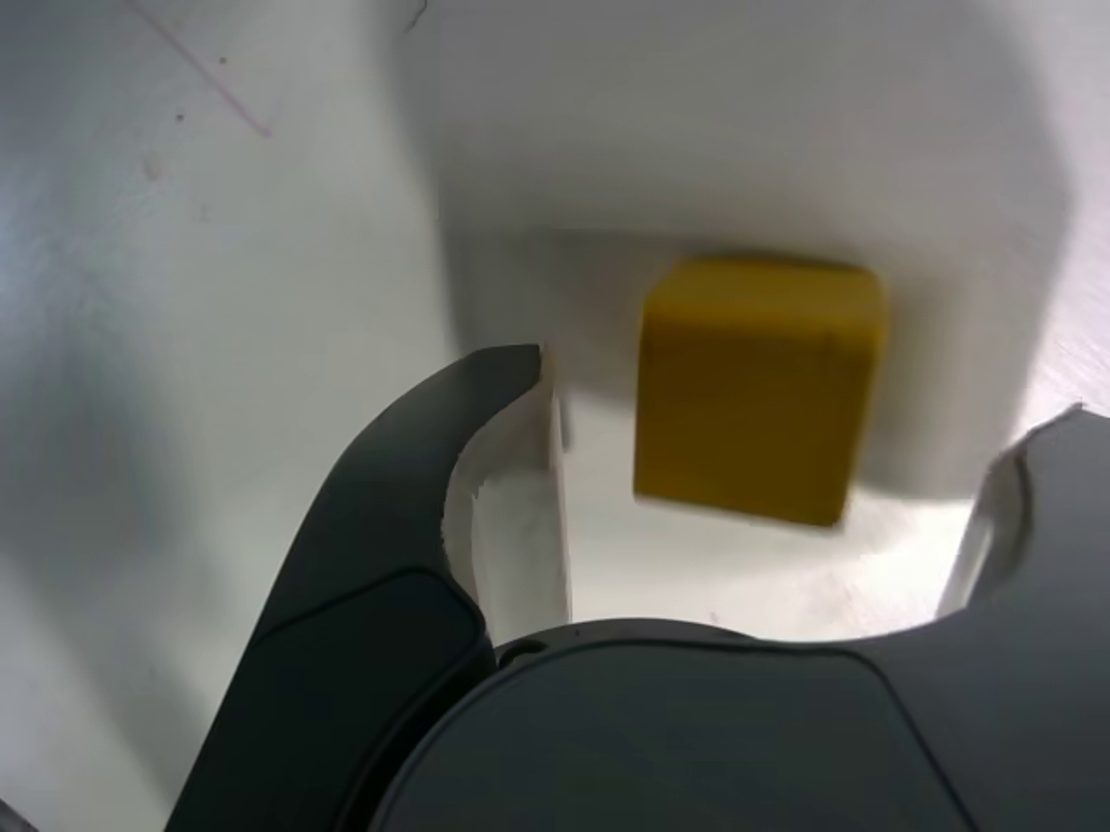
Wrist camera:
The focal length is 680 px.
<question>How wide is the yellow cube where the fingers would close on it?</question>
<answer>40 millimetres</answer>
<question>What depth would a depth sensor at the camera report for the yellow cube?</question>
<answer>118 millimetres</answer>
